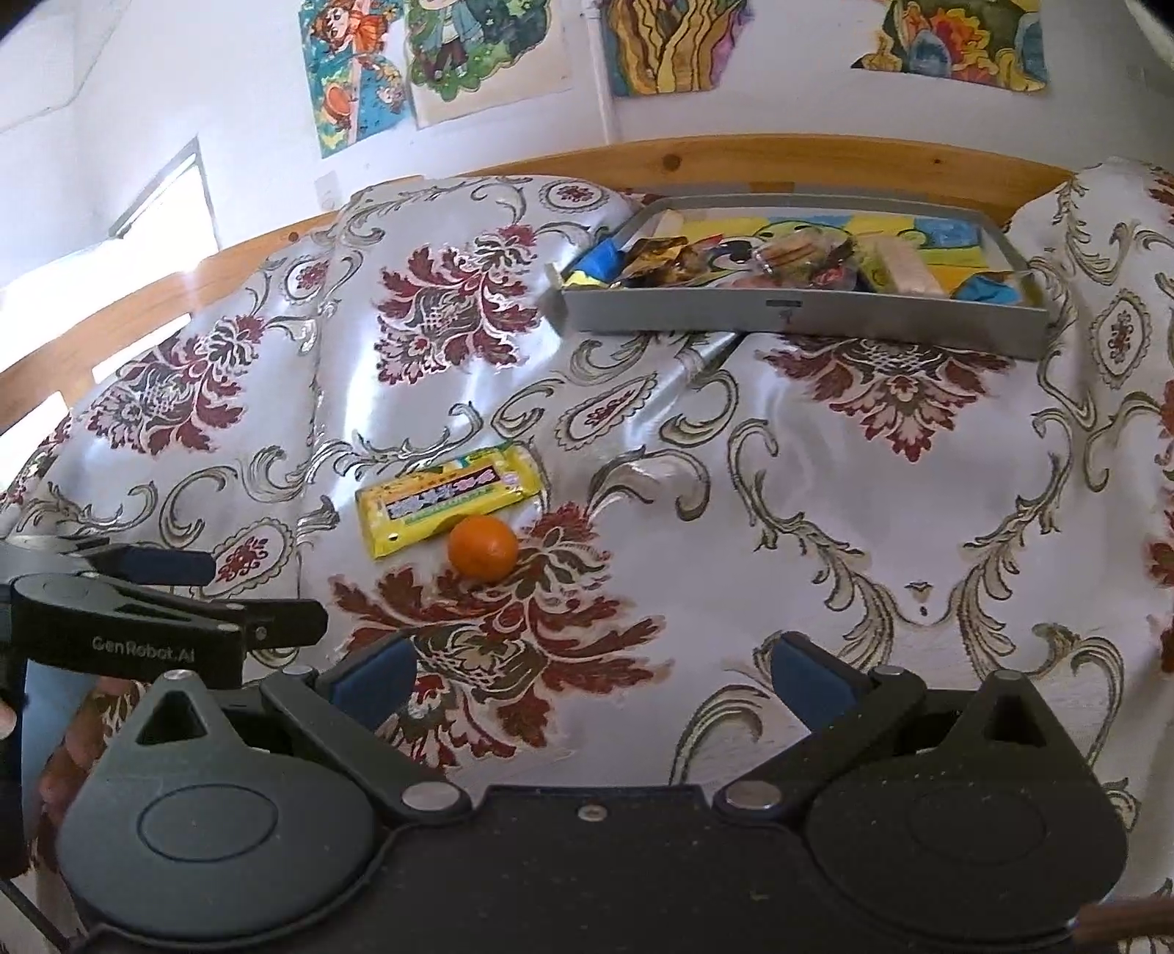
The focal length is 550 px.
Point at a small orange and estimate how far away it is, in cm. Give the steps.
Pixel: (483, 544)
Endpoints: (447, 549), (518, 549)
Apparent size = 518 - 447 = 71 px
Actual size ≈ 3.8 cm
Distance = focal length · actual size / apparent size = 550 · 3.8 / 71 = 29.4 cm
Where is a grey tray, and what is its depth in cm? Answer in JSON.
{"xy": [976, 326], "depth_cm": 26.8}
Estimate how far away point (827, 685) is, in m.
0.095
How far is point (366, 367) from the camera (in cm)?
38.5
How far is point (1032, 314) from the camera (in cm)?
24.2
